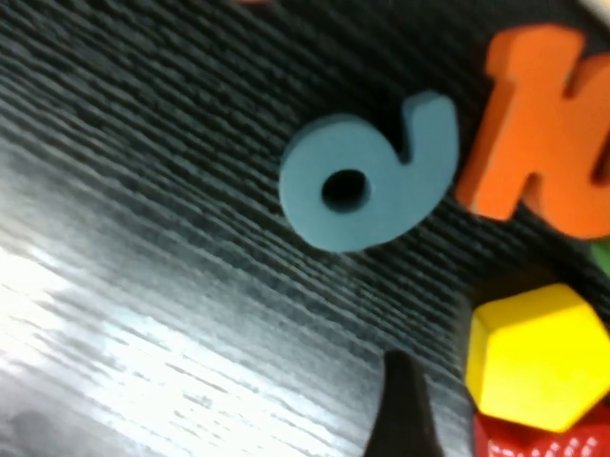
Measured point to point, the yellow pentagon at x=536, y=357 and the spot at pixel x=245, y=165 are 8.1 cm apart.
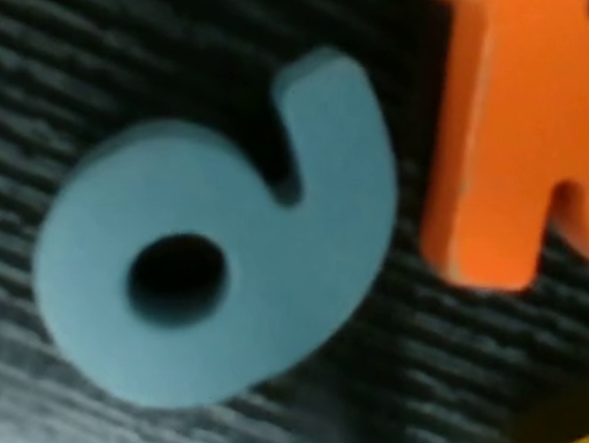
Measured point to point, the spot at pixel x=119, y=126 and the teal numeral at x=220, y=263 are 1.8 cm apart.
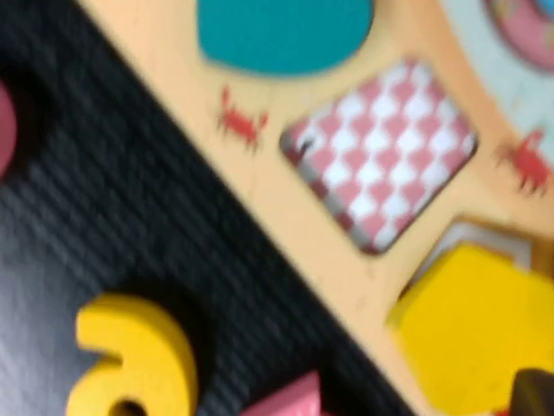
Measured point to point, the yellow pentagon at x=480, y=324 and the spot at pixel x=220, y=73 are 7.6 cm apart.
